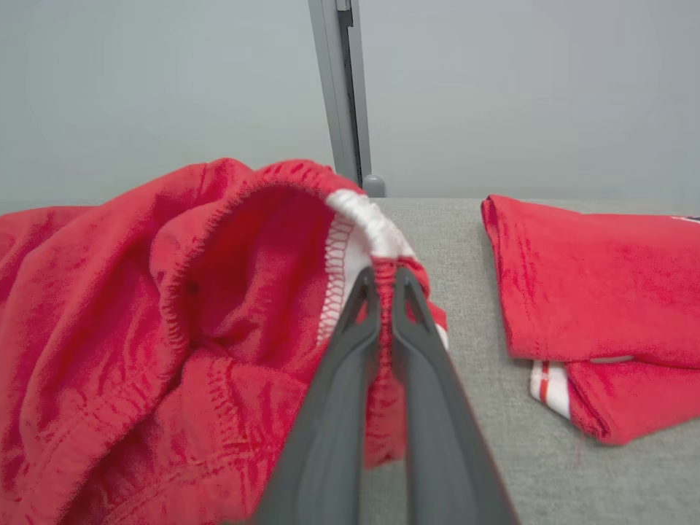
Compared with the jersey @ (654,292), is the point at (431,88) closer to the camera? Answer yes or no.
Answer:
no
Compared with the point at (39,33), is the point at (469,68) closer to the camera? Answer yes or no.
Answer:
yes
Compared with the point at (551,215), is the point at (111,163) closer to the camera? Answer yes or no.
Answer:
no
